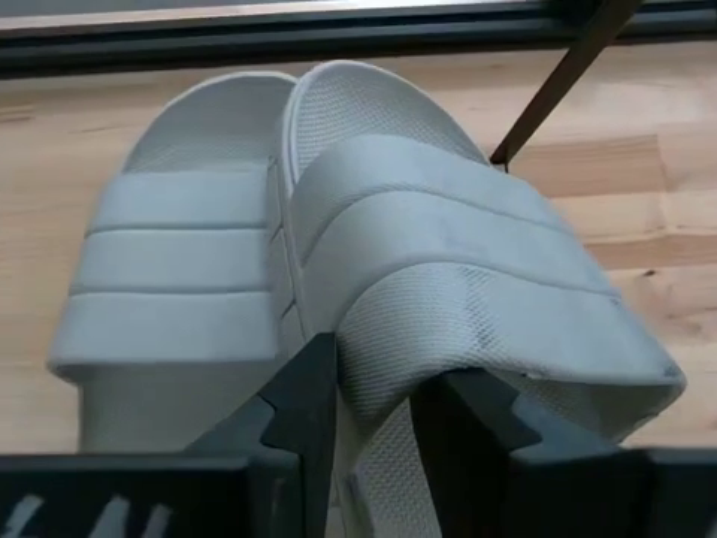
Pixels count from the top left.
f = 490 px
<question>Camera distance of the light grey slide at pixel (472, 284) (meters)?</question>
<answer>0.094 meters</answer>
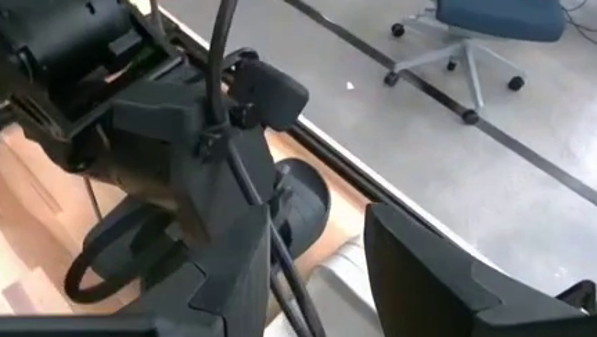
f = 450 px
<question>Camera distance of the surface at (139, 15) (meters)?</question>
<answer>0.244 meters</answer>
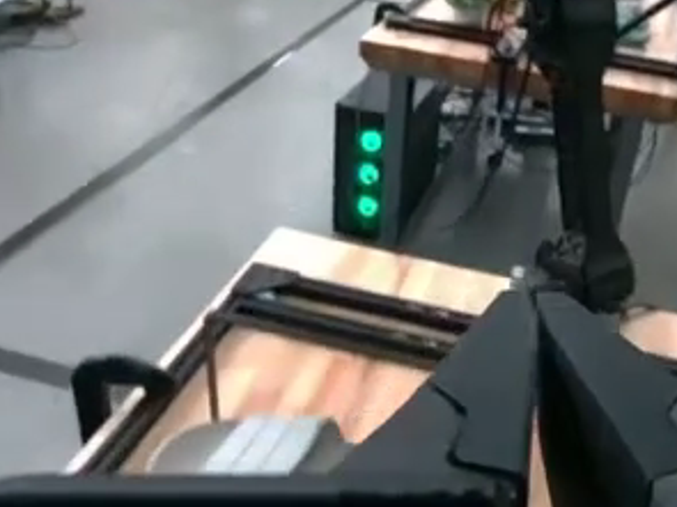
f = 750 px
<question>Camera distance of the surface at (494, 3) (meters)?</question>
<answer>1.901 meters</answer>
